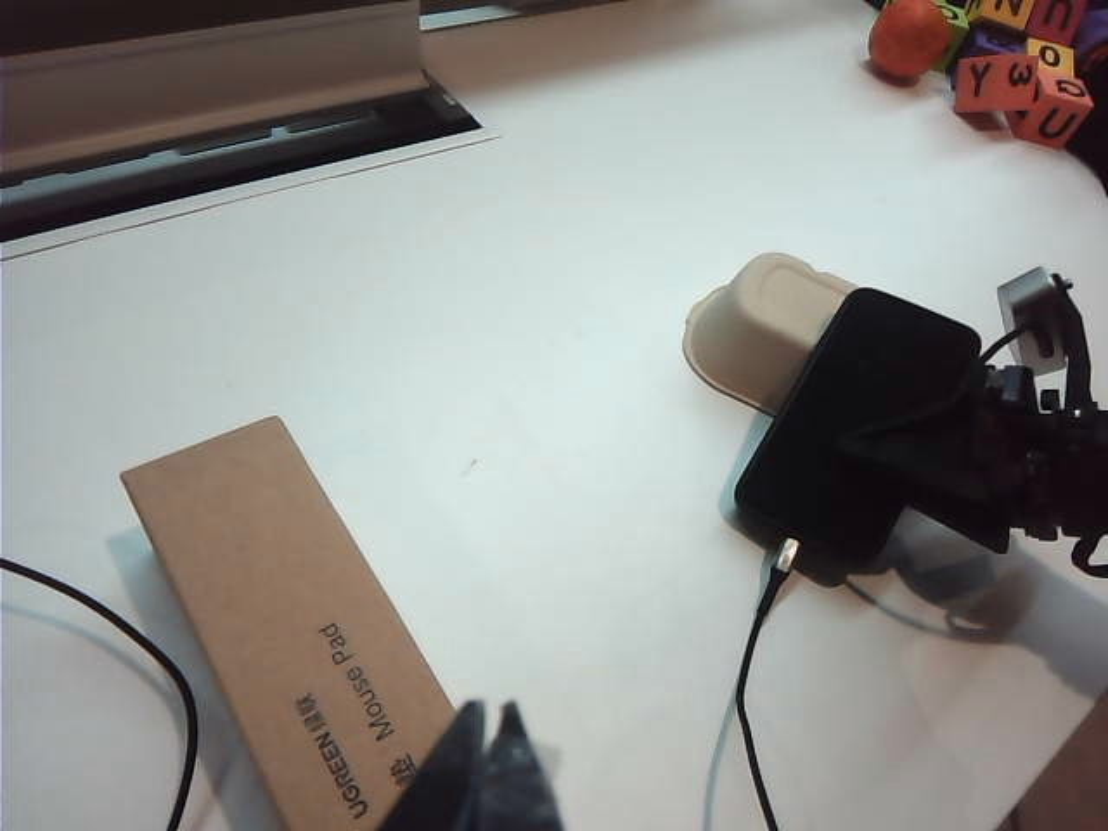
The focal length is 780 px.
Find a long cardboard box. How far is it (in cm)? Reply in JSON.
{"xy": [277, 587], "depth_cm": 30.0}
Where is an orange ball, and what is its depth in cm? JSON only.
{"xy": [908, 38], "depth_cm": 79.0}
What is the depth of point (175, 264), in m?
0.476
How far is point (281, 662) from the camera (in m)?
0.284
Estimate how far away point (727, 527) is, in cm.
43.9
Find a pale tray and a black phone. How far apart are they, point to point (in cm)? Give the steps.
Pale tray: at (753, 322), depth ≈ 47.7 cm
Black phone: at (856, 425), depth ≈ 44.4 cm
Difference in the image plane ≈ 7.9 cm
Depth difference = 47.7 - 44.4 = 3.3 cm
Distance = √(difference in the image plane² + depth difference²) = √(7.9² + 3.3²) = 8.6 cm
